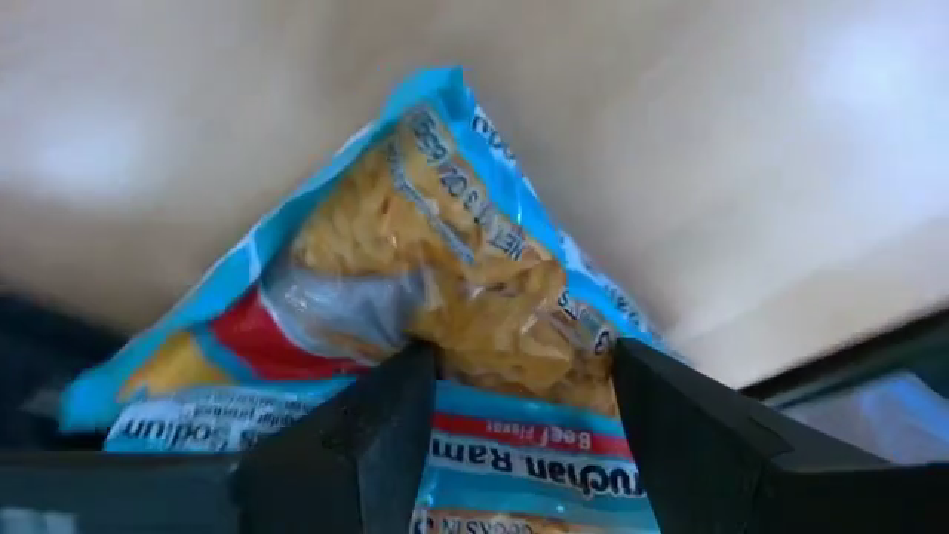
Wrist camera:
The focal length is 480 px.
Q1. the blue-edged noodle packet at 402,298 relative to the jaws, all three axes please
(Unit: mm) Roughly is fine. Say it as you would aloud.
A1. Left: twenty-seven millimetres / up: fourteen millimetres / back: zero millimetres.

